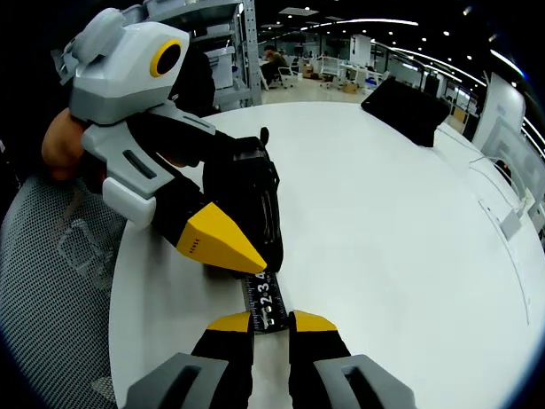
- depth gap the spot at (405,227) vs the spot at (215,262): 6.3 centimetres
- the blade at (262,300) ↔ the spot at (405,227) distance: 16.8 centimetres
- d(the spot at (330,244), the spot at (338,165)): 13.3 centimetres
